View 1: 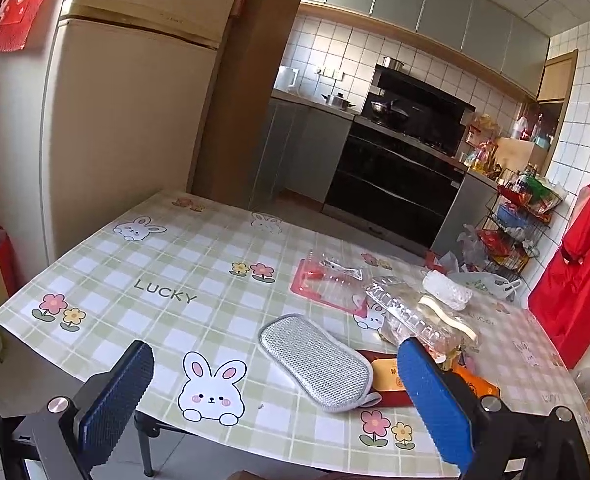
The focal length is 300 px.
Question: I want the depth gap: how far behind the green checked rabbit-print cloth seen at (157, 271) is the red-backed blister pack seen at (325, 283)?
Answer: 12.1 cm behind.

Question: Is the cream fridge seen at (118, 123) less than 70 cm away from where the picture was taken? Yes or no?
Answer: Yes.

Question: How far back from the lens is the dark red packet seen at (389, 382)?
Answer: Maybe 35.2 cm.

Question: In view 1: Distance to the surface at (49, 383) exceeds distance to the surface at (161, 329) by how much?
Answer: Roughly 22.4 cm farther from the camera.

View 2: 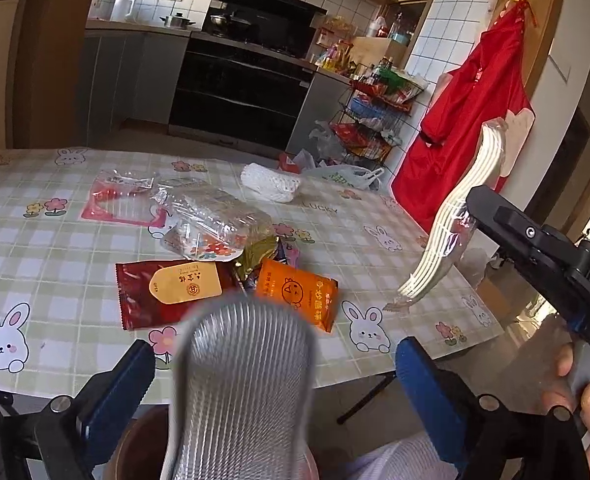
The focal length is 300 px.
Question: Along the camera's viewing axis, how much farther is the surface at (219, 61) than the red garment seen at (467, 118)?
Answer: The surface at (219, 61) is farther by 94.8 cm.

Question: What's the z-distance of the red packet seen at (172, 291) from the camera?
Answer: The red packet seen at (172, 291) sits about 32.4 cm away.

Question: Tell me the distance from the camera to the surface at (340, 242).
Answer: That's 60.5 cm.

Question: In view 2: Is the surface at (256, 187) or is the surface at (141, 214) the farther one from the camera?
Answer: The surface at (256, 187) is further.

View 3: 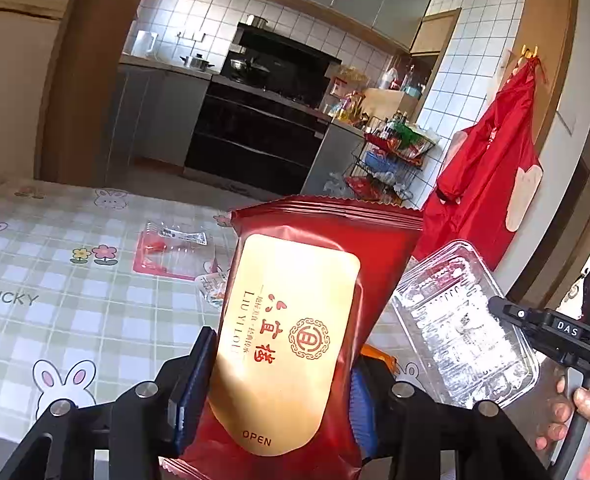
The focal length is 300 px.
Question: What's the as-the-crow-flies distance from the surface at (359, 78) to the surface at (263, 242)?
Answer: It comes to 275.9 cm.

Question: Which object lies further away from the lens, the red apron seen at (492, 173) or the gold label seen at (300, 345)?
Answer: The red apron is more distant.

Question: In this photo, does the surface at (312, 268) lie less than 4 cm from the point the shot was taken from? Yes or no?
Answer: No.

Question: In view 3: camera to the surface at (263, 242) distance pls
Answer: Approximately 10.9 cm.

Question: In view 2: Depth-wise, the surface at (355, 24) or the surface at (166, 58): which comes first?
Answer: The surface at (166, 58), it seems.

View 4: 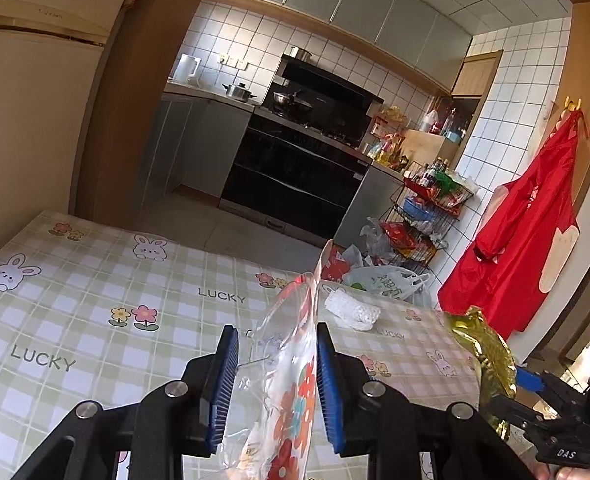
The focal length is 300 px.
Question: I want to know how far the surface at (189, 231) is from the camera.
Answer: Somewhere near 171.7 cm.

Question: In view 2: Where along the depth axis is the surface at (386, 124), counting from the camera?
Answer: About 163.2 cm.

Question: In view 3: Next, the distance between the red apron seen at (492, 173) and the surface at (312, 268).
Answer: That's roughly 108.6 cm.

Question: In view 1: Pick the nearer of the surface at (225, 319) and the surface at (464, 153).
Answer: Should be the surface at (225, 319).

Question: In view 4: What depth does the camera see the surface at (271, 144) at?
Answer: About 206.4 cm.

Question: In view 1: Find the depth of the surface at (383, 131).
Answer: 201.2 cm, roughly.

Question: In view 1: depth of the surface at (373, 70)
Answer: 234.0 cm from the camera.

